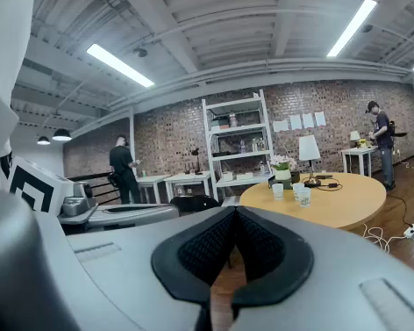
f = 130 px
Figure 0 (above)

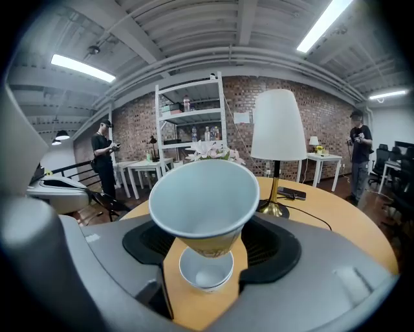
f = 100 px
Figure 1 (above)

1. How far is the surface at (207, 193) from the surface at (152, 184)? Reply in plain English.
A straight line from the surface at (207, 193) to the surface at (152, 184) would be 8.6 ft long.
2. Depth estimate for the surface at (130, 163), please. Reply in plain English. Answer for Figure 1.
Looking through the camera, the surface at (130, 163) is about 6.2 ft away.
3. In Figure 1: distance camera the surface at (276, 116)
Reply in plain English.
The surface at (276, 116) has a depth from the camera of 0.6 ft.
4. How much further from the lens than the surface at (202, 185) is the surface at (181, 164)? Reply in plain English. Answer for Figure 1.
The distance from the camera to the surface at (181, 164) minus the distance to the surface at (202, 185) comes out to 4.4 ft.
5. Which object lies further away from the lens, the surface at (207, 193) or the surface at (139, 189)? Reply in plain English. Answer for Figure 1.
Comparing the surface at (207, 193) with the surface at (139, 189), the object at greater depth is the surface at (139, 189).
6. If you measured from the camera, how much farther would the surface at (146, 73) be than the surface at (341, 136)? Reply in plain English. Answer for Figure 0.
Relative to the camera, the surface at (146, 73) is deeper than the surface at (341, 136) by 2.1 ft.
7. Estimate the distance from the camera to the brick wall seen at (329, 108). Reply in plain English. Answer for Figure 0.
From the lens, the brick wall seen at (329, 108) is about 5.8 ft away.
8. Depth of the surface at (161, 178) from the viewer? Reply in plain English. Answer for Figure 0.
The estimated depth of the surface at (161, 178) from the camera is 8.5 ft.
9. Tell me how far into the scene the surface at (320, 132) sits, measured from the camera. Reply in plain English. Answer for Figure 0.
In camera coordinates, the surface at (320, 132) has a depth of 6.3 ft.
